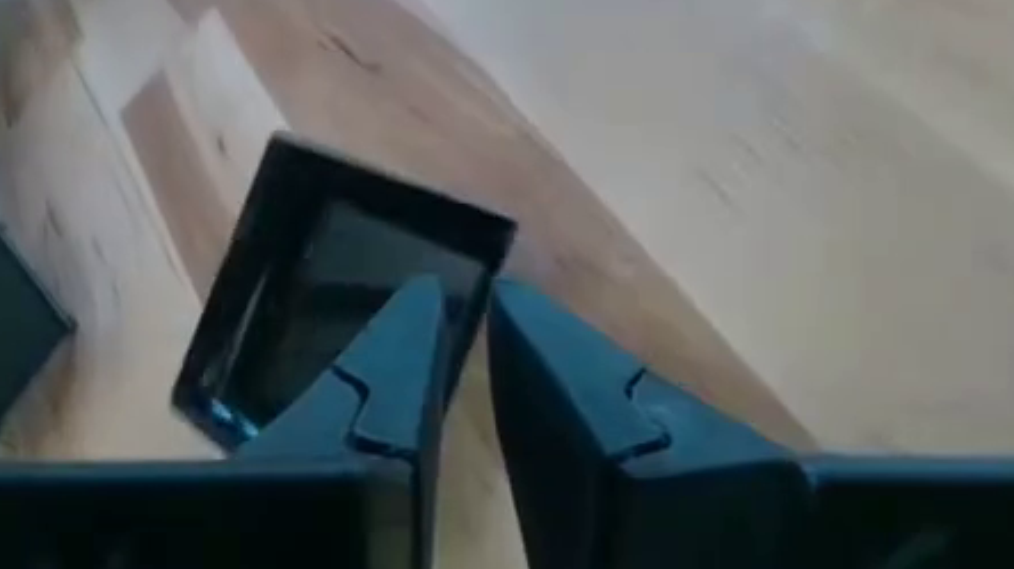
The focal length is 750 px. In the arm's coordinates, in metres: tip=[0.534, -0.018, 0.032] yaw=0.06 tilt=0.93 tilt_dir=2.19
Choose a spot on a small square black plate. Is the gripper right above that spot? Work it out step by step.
Small square black plate: at (318, 257)
Spot straight below the gripper: (559, 334)
Error right in the picture ≈ -0.044 m
Error up in the picture ≈ 0.018 m
Picture right, in the arm's axes = (cos(yaw), sin(yaw)) = (cos(0.06), sin(0.06)) = (0.998, 0.060)
Picture up, in the arm's axes = (-sin(yaw), cos(yaw)) = (-0.060, 0.998)
Move = error right · picture right + error up · picture up = -0.044 · (0.998, 0.060) + 0.018 · (-0.060, 0.998) = (-0.045, 0.015) m
Goal = tip + move = (0.534, -0.018) + (-0.045, 0.015) = (0.489, -0.003) m
Length of the move = √((-0.045)² + 0.015²) = 0.047 m
Lined up (within 0.02 m)? 0.047 ≥ 0.02, so no
